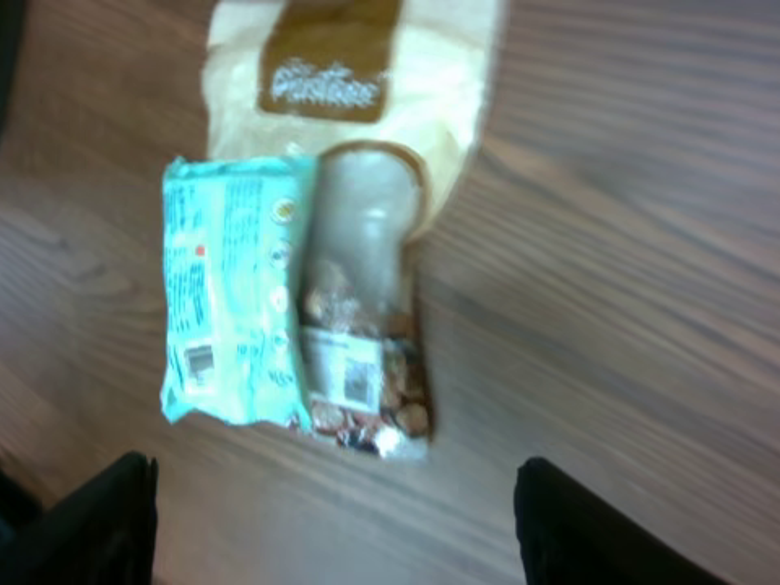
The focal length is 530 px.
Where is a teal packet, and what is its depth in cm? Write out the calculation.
Location: (236, 203)
Opposite edges: (236, 423), (240, 162)
Size in the image = √((240 − 236)² + (423 − 162)²) = 261 px
Physical size ≈ 12.7 cm
Distance = focal length × physical size / size in the image = 530 × 12.7 / 261 = 25.8 cm
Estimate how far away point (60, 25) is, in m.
0.345
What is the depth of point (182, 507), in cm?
34.5
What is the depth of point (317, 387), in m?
0.260
